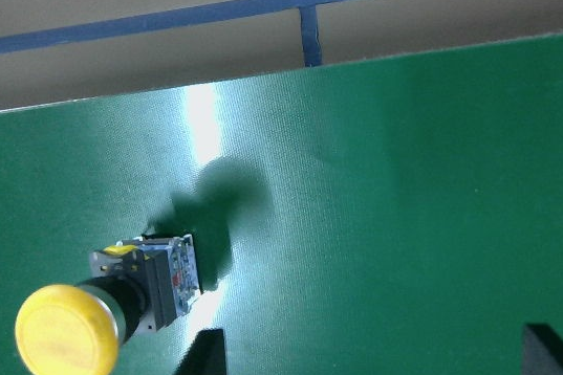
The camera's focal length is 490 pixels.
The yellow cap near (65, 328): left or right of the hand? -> left
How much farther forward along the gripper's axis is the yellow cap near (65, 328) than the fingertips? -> 1.7 cm
